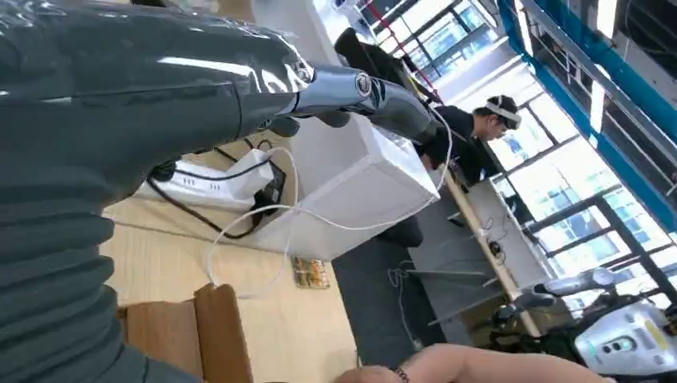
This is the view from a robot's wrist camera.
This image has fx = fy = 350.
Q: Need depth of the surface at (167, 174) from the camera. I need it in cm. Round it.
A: 42 cm
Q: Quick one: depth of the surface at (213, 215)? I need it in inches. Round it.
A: 19 in
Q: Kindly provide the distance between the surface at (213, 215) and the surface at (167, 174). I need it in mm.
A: 84 mm
